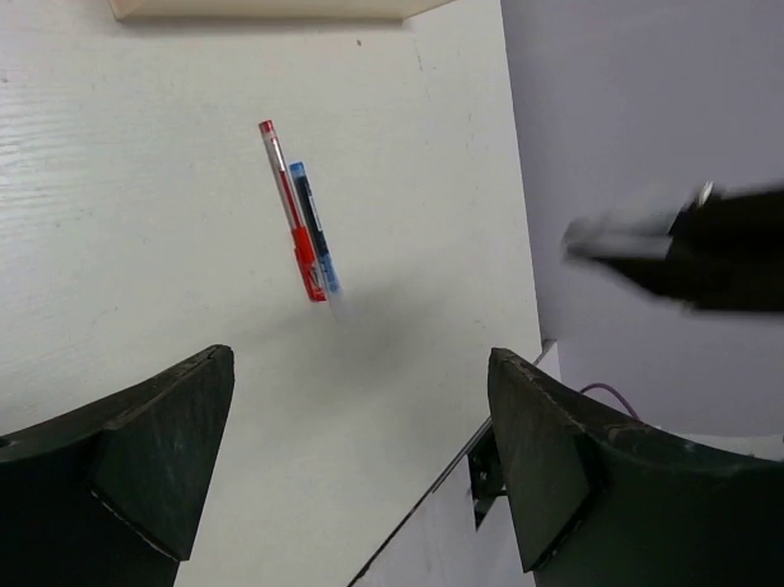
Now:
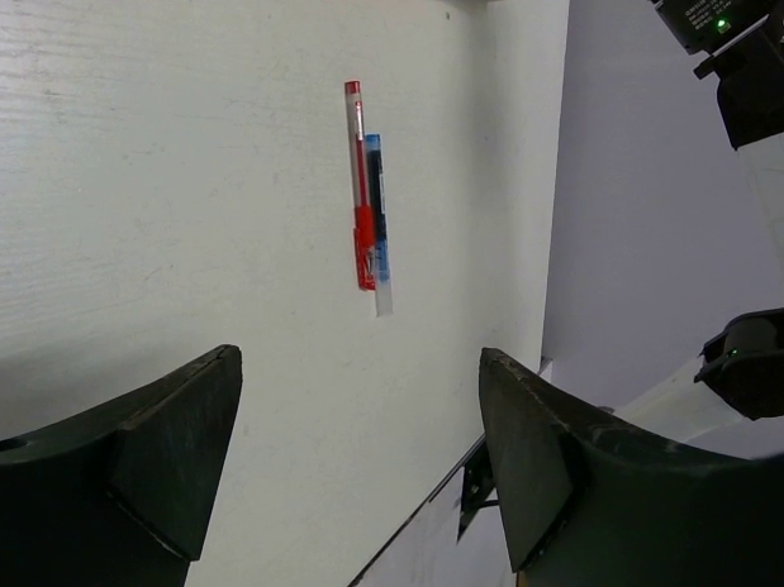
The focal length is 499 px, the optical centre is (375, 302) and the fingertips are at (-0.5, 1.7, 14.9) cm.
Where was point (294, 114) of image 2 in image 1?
[212, 160]
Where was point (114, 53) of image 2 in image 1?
[34, 145]
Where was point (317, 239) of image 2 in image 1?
[256, 264]
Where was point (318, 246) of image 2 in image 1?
[259, 269]
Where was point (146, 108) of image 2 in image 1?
[70, 182]
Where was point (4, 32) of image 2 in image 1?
out of view
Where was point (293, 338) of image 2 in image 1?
[249, 354]
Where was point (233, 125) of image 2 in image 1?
[154, 181]
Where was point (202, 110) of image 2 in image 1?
[121, 174]
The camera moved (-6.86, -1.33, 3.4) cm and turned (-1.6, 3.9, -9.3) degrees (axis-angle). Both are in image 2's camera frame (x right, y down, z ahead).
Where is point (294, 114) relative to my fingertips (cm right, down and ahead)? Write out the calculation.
In image 1: (212, 160)
Lens distortion: small
Without the rotation = (212, 160) rotated by (1.6, -3.9, 9.3) degrees = (199, 113)
Parallax in x = 199 − 294 = -95 px
Pixels from centre = 199 − 375 = -176 px
Depth = (focal length × move right − pixels from centre × move ahead) ÷ parallax = (499 × (-6.86) − (-176) × 3.4) ÷ (-95) = (-3423.14 − (-598.4)) ÷ (-95) = -2824.74 ÷ (-95) = 29.7 cm
Right of the camera = (x − centre x) × depth ÷ focal length = (294 − 375) × 29.7 ÷ 499 = -4.8 cm
Down from the camera = (y − centre y) × depth ÷ focal length = (114 − 302) × 29.7 ÷ 499 = -11.2 cm
From the fingertips = (right, down, depth) − fingertips = (-4.8, -11.2, 29.7) − (-0.5, 1.7, 14.9) = (-4.3, -12.9, 14.8) cm
Between the fingers? no
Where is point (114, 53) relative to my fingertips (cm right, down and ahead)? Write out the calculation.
In image 1: (34, 145)
Lens distortion: small
Without the rotation = (34, 145) rotated by (1.6, -3.9, 9.3) degrees = (11, 62)
Parallax in x = 11 − 114 = -103 px
Pixels from centre = 11 − 375 = -364 px
Depth = (focal length × move right − pixels from centre × move ahead) ÷ parallax = (499 × (-6.86) − (-364) × 3.4) ÷ (-103) = (-3423.14 − (-1237.6)) ÷ (-103) = -2185.54 ÷ (-103) = 21.2 cm
Right of the camera ≈ -11.2 cm
Down from the camera ≈ -10.7 cm
From the fingertips = (right, down, depth) − fingertips = (-11.2, -10.7, 21.2) − (-0.5, 1.7, 14.9) = (-10.7, -12.4, 6.3) cm
Between the fingers? no
